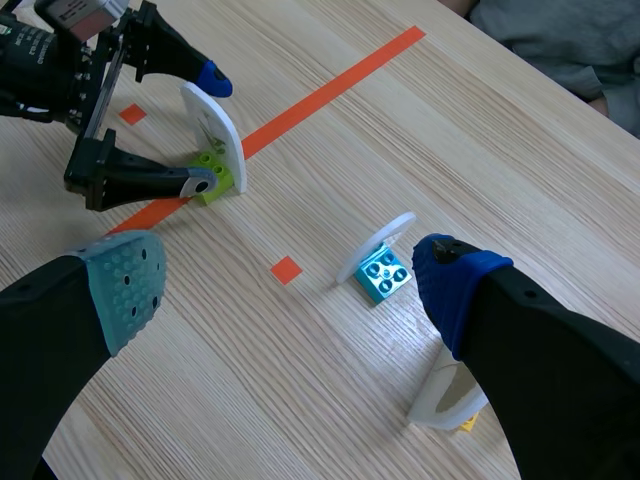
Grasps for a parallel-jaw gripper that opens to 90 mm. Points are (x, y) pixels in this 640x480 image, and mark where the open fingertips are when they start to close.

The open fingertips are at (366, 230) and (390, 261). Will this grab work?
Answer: Yes

